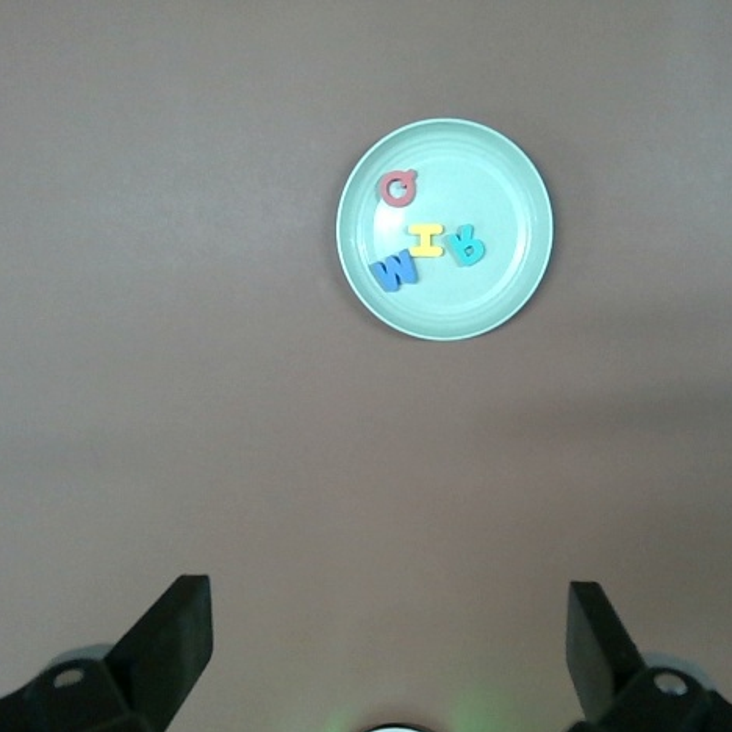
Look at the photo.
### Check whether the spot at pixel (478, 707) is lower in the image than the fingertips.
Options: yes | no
yes

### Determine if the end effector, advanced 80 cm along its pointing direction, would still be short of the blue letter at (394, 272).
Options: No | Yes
No

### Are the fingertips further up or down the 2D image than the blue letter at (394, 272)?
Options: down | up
down

